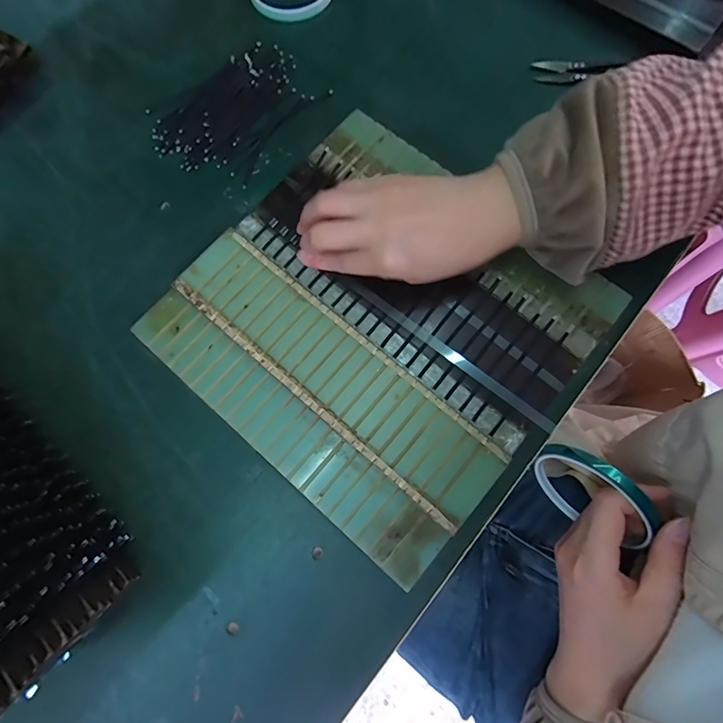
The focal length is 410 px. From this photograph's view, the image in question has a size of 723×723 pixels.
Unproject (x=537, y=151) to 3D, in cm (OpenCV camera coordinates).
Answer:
(10.2, -12.1, 23.6)

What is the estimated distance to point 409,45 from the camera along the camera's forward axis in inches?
14.92

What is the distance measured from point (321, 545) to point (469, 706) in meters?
0.257

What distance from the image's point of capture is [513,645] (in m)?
0.352

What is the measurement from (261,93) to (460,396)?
312 mm

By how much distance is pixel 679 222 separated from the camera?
24.6 cm

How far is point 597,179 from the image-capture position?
0.739 ft

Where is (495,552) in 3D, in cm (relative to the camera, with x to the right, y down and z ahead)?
(12.9, 18.3, 39.1)

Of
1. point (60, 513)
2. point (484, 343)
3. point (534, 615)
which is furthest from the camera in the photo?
point (534, 615)

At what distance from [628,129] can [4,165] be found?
0.474m

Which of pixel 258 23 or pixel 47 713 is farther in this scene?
pixel 258 23

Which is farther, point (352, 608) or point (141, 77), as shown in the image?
point (141, 77)

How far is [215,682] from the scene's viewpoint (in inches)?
9.98

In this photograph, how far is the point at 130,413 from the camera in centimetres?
29.6

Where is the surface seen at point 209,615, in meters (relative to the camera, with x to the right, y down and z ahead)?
(-0.098, 0.164, 0.264)

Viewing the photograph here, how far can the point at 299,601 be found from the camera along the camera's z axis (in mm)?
262

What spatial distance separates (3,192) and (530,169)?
0.419 meters

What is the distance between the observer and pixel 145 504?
0.915 feet

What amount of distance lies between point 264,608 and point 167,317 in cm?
21.6

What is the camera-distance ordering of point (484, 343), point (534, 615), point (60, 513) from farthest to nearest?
point (534, 615), point (484, 343), point (60, 513)

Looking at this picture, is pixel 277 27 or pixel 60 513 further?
pixel 277 27

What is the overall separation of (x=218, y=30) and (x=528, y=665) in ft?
2.028

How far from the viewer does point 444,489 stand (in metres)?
0.269
